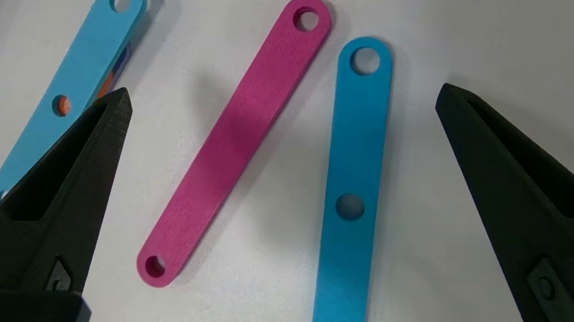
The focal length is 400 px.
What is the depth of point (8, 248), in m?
0.072
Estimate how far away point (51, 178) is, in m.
0.092
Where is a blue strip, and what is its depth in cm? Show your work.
Location: (361, 89)
Edges: (327, 180), (379, 185)
Size in pixels = √((379 - 327)² + (185 - 180)²) = 52 px
True size ≈ 1.7 cm
Distance from the camera = focal length · true size / size in pixels = 400 · 1.7 / 52 = 13.1 cm
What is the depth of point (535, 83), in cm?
12.8
